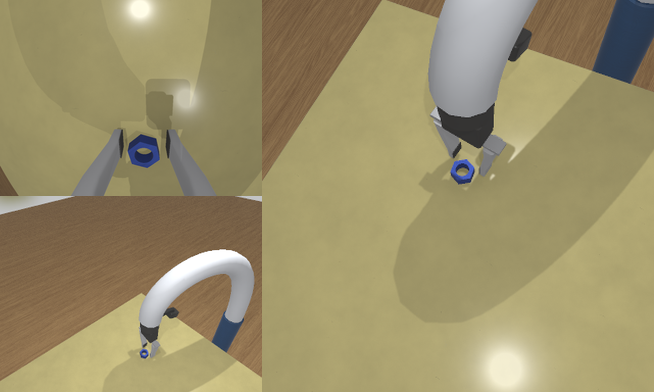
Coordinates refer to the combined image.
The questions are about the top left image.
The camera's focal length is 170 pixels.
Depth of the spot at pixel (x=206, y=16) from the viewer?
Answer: 14.6 cm or so.
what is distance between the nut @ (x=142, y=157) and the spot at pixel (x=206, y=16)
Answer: 17.1 cm
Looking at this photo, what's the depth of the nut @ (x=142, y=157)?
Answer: Maybe 19.3 cm.
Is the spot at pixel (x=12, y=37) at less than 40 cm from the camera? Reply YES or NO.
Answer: YES.
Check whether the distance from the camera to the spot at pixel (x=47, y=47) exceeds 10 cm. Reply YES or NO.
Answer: YES.
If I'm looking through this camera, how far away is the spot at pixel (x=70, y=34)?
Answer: That's 16.7 cm.
